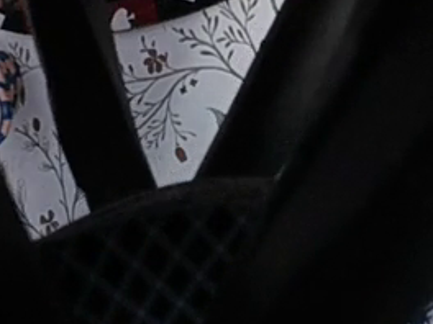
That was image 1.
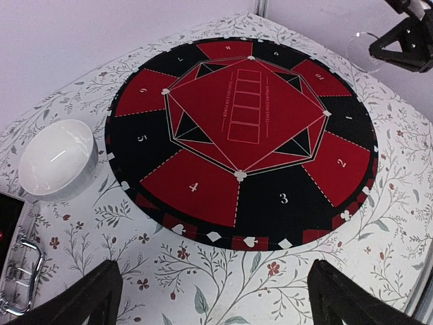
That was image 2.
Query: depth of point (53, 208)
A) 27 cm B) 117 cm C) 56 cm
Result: A
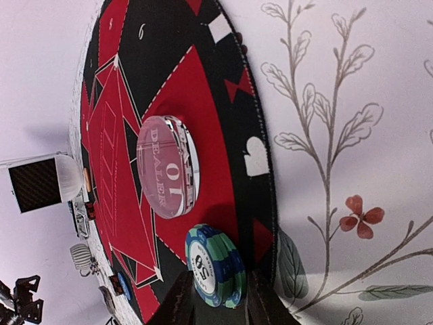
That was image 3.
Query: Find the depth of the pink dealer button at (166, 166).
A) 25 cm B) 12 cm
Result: B
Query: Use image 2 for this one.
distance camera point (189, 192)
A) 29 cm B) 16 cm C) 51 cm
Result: A
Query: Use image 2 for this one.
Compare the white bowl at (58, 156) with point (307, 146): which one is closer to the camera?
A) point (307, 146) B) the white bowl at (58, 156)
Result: B
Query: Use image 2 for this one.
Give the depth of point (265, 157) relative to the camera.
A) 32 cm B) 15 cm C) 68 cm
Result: A
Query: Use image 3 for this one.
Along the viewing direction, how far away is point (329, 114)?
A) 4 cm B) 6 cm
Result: B
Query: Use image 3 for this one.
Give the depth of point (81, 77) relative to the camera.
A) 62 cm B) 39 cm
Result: B
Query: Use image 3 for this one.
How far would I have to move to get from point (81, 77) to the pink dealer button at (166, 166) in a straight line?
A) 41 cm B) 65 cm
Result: A
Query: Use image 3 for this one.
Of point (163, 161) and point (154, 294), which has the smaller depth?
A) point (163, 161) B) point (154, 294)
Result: A
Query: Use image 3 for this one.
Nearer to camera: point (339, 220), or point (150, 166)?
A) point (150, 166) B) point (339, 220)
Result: B
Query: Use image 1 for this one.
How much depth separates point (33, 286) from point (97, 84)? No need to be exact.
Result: 4 cm.
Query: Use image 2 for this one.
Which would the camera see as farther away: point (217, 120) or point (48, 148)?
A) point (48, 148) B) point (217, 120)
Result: B
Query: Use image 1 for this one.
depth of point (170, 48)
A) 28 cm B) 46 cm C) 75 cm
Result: A
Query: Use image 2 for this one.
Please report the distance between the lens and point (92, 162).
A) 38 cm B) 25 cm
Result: B
